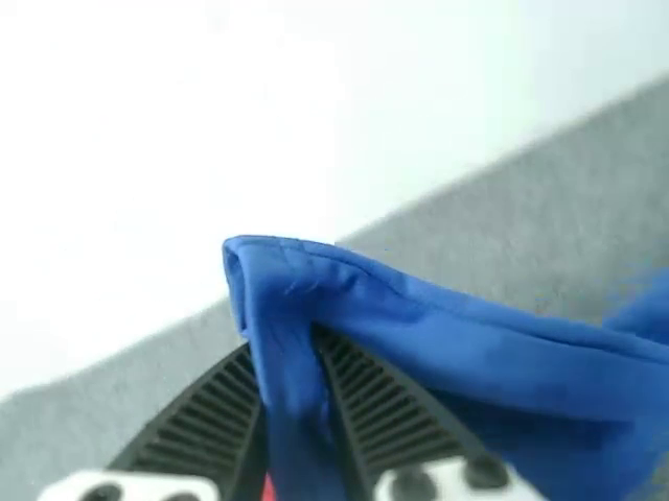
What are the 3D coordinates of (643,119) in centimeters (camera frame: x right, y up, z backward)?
(36.4, 15.5, -55.4)

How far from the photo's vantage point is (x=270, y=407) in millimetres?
108

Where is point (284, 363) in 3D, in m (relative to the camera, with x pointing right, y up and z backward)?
(-0.012, -0.028, -0.116)

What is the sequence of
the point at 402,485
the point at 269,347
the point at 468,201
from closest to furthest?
1. the point at 402,485
2. the point at 269,347
3. the point at 468,201

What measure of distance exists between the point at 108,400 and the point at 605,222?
0.59 meters

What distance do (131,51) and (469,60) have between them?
323 millimetres

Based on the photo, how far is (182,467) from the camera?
0.266ft

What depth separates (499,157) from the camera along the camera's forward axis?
59.1cm

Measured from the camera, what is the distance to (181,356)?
566mm

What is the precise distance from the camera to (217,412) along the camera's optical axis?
95mm

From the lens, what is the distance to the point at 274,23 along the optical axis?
410 mm

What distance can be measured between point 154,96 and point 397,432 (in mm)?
410

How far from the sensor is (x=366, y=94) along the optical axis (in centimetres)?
48.5

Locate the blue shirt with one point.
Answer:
(418, 334)

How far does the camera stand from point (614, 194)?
0.50 meters

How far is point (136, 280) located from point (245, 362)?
0.50 m

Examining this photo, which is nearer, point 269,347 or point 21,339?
point 269,347

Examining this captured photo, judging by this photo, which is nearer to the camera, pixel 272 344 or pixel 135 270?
pixel 272 344
